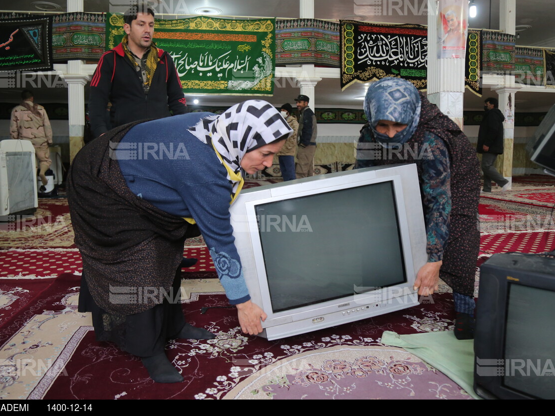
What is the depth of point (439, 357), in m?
1.514
